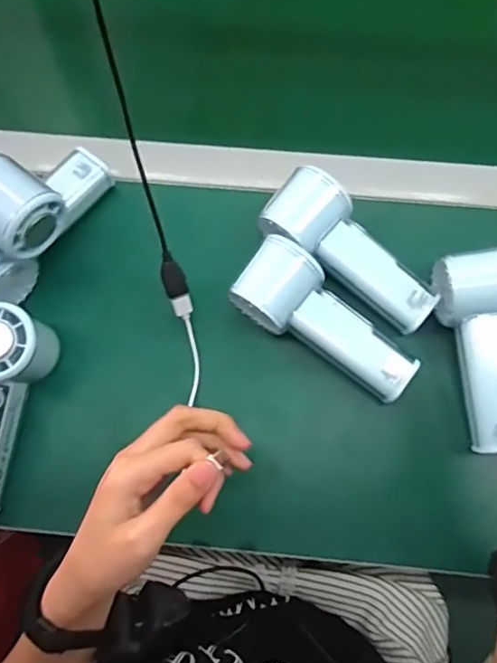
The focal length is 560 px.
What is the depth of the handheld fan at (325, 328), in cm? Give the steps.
Opposite edges: (248, 262), (413, 378)
Physical span ~ 15.6 cm
Apparent span = sqrt((413 - 248)**2 + (378 - 262)**2) = 202 px
Depth = focal length * physical span / apparent span = 560 * 15.6 / 202 = 43.2 cm
